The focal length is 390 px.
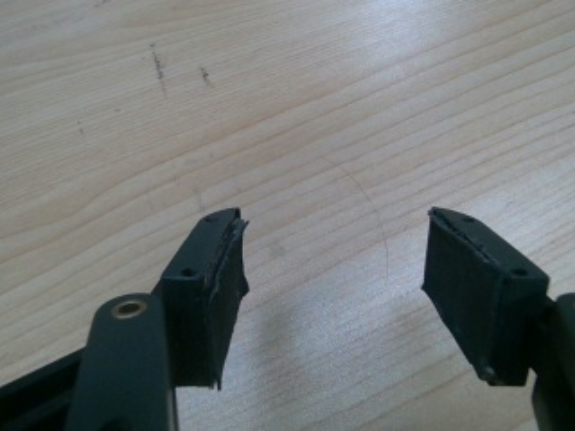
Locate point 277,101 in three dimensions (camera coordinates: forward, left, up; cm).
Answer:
(17.8, 0.4, 5.2)

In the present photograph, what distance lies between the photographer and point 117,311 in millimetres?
68

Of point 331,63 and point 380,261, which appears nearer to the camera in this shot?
point 380,261

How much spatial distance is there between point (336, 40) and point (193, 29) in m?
0.079

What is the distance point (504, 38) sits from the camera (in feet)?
0.589

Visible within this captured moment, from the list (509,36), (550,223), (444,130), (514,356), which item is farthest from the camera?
(509,36)

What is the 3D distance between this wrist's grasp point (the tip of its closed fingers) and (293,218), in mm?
37

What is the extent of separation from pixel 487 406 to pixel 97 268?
0.459 ft

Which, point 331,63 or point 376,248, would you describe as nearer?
point 376,248

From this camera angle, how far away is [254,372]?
124 millimetres

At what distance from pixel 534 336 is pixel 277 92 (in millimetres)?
145

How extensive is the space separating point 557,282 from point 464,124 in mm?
70

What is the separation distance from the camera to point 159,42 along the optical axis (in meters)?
0.209

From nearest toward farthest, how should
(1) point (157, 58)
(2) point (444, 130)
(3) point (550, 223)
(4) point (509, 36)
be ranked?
(3) point (550, 223), (2) point (444, 130), (4) point (509, 36), (1) point (157, 58)

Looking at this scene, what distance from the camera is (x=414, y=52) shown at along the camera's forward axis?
0.182 m

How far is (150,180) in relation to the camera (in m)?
0.165

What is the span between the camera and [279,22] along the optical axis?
0.205 m

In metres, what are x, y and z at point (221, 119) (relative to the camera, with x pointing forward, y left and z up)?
(0.177, 0.030, 0.043)

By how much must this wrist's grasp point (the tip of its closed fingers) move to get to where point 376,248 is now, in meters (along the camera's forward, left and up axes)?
(0.025, -0.020, -0.004)

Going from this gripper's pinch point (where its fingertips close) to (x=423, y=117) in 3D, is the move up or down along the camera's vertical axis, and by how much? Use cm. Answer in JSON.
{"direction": "up", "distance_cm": 4.9}

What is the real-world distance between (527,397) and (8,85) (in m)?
0.267

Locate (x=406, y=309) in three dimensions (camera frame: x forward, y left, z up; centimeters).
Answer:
(12.7, -3.9, -3.1)

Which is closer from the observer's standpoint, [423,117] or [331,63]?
[423,117]

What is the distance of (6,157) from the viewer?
0.183m

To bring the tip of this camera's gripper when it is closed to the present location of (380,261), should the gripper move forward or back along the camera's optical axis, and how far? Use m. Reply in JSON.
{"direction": "forward", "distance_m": 0.023}

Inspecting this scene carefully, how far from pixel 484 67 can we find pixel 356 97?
0.059 meters

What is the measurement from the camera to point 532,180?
0.471 ft
